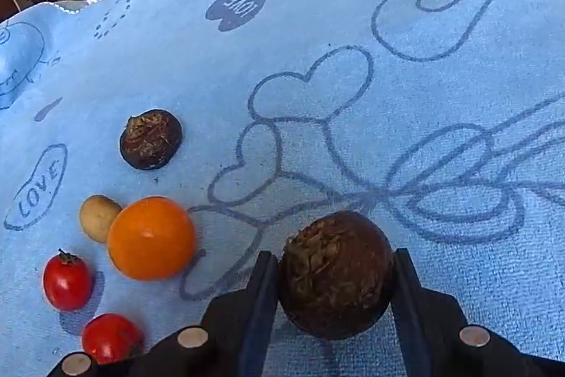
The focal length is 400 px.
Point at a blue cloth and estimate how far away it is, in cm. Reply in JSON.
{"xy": [464, 75], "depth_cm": 20.6}
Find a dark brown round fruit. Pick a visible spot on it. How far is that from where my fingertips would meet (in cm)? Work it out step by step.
Where the fingertips would meet: pixel (336, 269), depth ~ 12.9 cm
Dark brown round fruit: pixel (335, 268), depth ~ 10.5 cm
Forward = object depth - fingertip depth = 10.5 - 12.9 = -2.4 cm
Right of the fingertips ~ -0.1 cm
Down from the fingertips ~ -0.7 cm
Distance = sqrt(forward**2 + right**2 + down**2) = sqrt((-2.4)**2 + (-0.1)**2 + (-0.7)**2) = 2.5 cm
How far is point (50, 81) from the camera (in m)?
0.372
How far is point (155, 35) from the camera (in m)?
0.353
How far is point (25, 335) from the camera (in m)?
0.158
